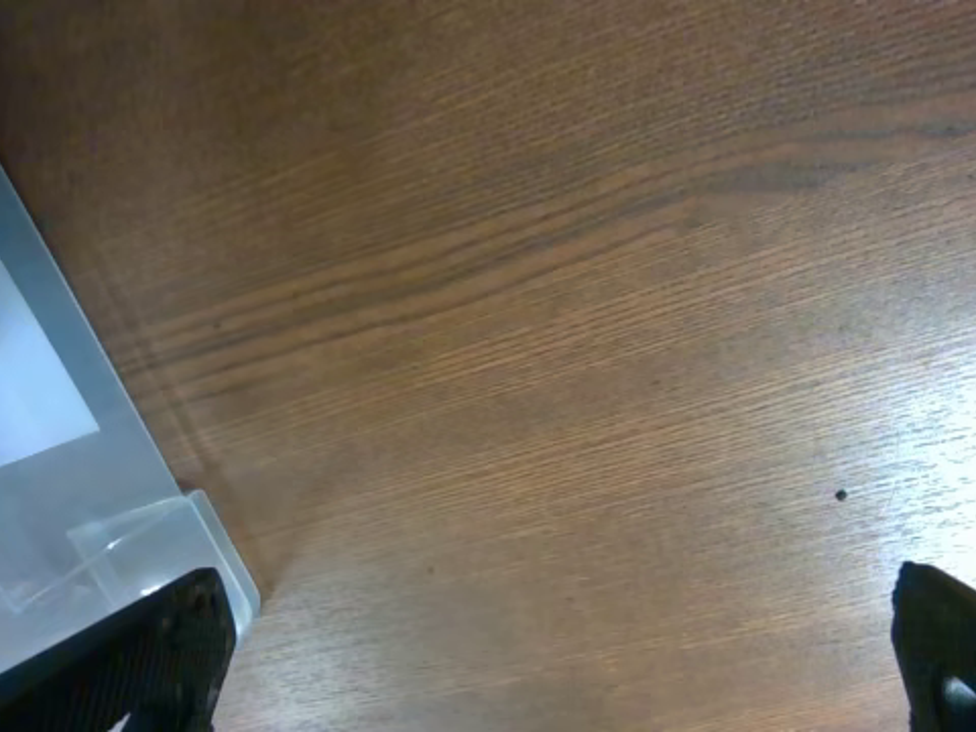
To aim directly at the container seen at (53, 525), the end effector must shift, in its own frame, down.
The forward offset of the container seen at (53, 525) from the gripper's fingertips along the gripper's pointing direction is 173 millimetres.
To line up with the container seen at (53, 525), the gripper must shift left.
